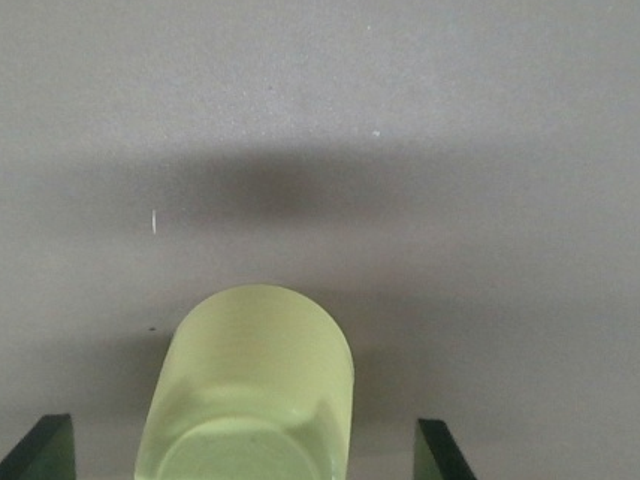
viewer distance to the yellow cup seen at (244,444)	147 millimetres
